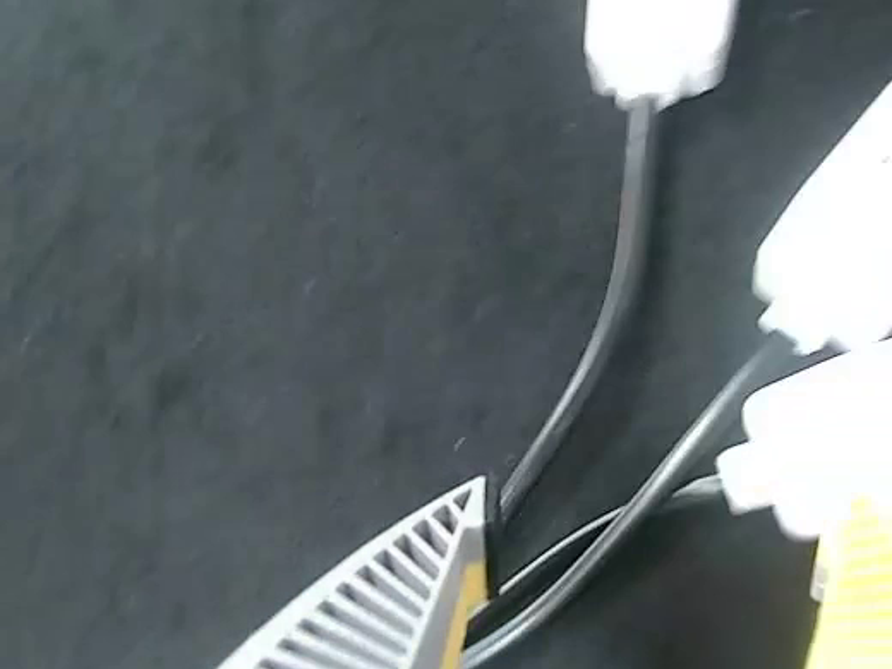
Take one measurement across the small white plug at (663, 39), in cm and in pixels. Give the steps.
Physical span ≈ 3.2 cm
Opposite edges: (585, 39), (728, 39)
Apparent span = 728 - 585 = 143 px
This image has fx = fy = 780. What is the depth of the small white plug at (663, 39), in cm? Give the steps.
Distance = focal length · physical span / apparent span = 780 · 3.2 / 143 = 17.5 cm
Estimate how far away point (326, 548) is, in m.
0.171
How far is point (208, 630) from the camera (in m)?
0.171
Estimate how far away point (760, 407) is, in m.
0.145
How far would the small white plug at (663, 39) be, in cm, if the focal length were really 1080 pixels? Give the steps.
Distance = focal length · physical span / apparent span = 1080 · 3.2 / 143 = 24.2 cm
